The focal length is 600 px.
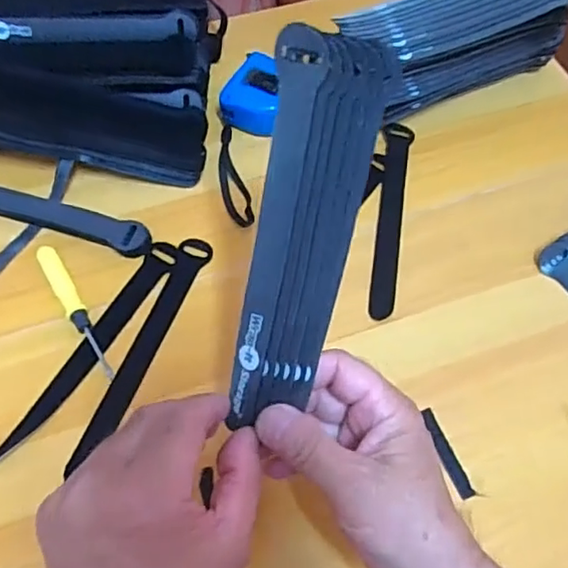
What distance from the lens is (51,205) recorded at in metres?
0.494

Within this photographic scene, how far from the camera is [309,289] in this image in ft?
0.952

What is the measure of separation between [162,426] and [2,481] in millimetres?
177

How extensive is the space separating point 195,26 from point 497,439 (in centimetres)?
39.6

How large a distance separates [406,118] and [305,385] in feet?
1.058

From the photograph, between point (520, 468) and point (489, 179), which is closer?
point (520, 468)

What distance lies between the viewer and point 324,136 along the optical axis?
26.4 cm

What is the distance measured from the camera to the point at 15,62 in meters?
0.430

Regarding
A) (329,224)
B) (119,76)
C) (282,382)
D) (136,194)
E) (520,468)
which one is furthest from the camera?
(136,194)

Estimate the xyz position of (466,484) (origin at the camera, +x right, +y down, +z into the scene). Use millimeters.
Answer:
(117, 128, 384)

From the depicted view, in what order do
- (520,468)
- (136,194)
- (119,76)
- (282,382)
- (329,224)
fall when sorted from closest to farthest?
(329,224) → (282,382) → (520,468) → (119,76) → (136,194)

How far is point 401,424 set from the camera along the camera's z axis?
304 mm

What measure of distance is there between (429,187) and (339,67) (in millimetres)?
273

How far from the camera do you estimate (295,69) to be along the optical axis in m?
0.256

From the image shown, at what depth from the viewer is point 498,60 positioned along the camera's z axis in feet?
1.763

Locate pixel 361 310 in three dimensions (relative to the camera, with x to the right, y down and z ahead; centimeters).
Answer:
(5.8, 2.0, 44.8)

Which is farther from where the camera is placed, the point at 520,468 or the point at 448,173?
the point at 448,173

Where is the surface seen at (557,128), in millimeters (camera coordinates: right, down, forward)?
(252, -143, 552)

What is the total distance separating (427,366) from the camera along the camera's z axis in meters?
0.420

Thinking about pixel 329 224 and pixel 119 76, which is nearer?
pixel 329 224

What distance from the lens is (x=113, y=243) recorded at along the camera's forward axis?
1.527 feet

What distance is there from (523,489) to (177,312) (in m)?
0.266

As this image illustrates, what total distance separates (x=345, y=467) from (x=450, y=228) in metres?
0.257
